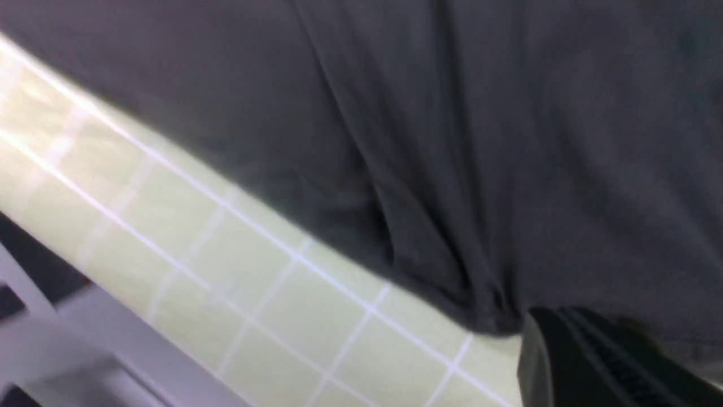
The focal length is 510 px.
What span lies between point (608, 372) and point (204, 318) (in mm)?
239

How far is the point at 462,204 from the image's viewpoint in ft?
0.864

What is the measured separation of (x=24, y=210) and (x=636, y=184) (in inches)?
13.20

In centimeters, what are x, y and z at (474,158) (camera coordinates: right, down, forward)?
(5.3, -2.8, 26.5)

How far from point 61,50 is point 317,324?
21.6cm

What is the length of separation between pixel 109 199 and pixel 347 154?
0.139 m

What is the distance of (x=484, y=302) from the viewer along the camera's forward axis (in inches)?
10.20

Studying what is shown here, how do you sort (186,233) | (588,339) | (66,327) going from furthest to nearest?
(66,327), (186,233), (588,339)

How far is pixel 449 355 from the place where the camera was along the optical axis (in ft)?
0.864

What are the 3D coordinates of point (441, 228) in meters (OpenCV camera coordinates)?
(0.036, 0.008, 0.266)

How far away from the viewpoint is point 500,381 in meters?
0.259

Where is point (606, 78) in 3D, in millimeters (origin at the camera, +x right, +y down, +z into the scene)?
(118, -67, 258)

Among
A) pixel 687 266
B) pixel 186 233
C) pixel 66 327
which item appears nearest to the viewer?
pixel 687 266

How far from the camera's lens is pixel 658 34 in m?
0.255

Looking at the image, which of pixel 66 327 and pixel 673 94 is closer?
pixel 673 94

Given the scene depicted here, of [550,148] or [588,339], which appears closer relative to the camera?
[588,339]

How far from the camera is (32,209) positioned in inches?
11.72

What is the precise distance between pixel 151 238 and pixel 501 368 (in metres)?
0.202

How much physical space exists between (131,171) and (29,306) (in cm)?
27.7

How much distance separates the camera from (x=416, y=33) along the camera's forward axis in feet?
0.888

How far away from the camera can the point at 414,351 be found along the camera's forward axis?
266 millimetres

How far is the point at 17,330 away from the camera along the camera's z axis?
18.13 inches

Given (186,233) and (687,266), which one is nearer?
(687,266)
